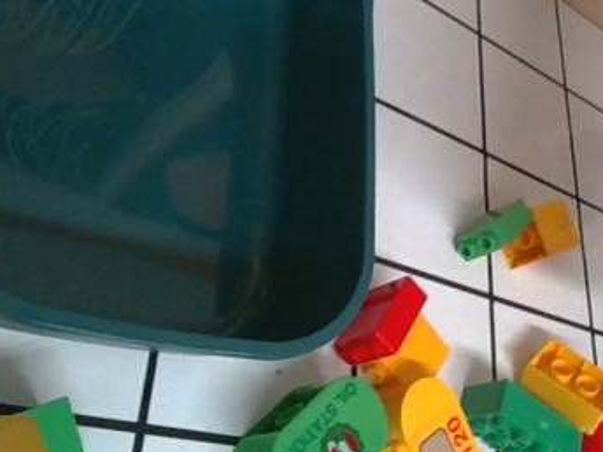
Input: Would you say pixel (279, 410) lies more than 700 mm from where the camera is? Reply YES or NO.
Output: NO
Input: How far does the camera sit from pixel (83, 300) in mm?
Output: 275
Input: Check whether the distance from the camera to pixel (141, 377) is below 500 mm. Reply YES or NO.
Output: YES
